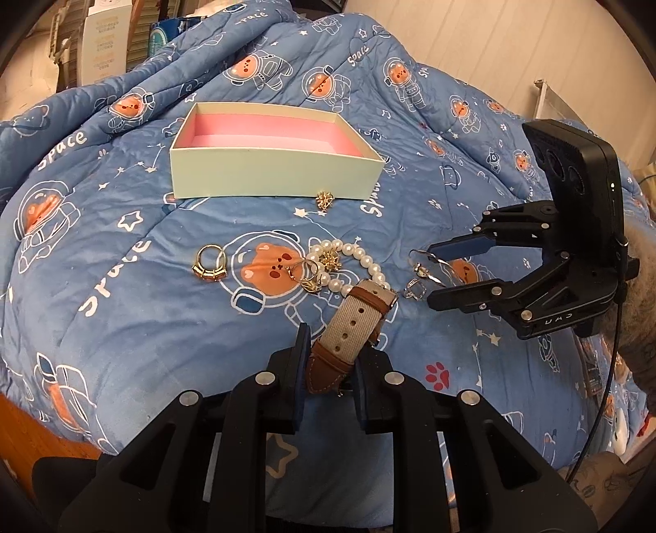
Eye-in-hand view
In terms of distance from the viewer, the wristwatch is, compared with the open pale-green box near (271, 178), closer.
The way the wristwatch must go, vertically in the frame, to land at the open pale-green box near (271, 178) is up.
